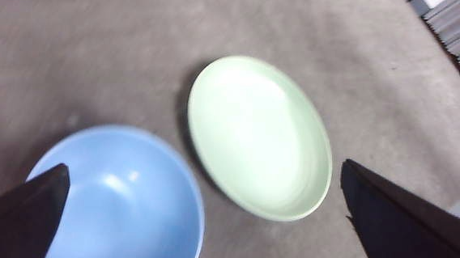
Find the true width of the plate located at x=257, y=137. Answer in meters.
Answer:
0.199 m
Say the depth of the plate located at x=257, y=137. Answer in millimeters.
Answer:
440 mm
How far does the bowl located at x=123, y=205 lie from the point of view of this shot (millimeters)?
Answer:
323 mm
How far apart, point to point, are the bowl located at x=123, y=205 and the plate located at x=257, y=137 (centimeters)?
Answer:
18.3 cm
